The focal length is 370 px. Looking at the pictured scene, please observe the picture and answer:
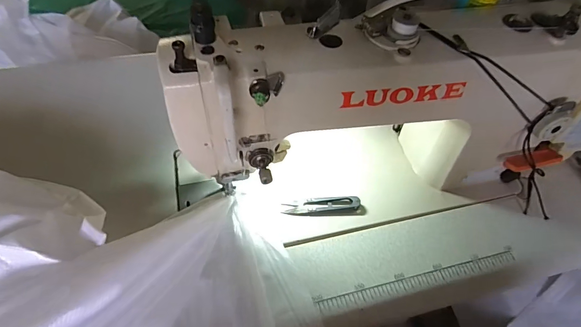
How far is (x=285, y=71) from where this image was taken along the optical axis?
0.31 m

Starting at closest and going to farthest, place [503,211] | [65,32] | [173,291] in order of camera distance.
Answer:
[173,291], [503,211], [65,32]

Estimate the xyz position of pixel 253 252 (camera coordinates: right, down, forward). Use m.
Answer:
(-0.043, 0.104, 0.426)

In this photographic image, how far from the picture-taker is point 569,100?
1.313 feet

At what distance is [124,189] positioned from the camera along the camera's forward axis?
19.50 inches

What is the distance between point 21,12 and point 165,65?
3.859ft

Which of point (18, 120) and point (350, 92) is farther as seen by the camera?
point (18, 120)

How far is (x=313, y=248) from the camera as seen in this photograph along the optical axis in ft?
1.45

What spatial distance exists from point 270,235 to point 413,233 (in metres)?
0.18

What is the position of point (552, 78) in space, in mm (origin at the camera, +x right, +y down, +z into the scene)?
(280, -90, 377)

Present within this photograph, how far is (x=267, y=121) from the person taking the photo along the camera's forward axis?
0.34 meters

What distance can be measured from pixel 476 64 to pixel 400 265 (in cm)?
24.1

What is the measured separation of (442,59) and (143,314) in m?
0.37

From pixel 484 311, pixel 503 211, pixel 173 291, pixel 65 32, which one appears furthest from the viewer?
pixel 65 32

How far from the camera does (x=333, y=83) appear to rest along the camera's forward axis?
32.0cm

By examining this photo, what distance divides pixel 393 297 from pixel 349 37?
287 mm

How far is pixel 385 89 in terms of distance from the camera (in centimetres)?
33.4

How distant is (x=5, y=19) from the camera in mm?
1177

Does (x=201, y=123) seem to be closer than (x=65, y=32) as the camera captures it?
Yes

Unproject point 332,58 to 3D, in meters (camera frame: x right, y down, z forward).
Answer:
(0.037, -0.091, 0.319)

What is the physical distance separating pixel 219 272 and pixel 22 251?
0.585 ft

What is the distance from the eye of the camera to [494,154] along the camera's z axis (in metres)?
0.46

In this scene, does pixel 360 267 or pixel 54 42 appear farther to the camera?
pixel 54 42
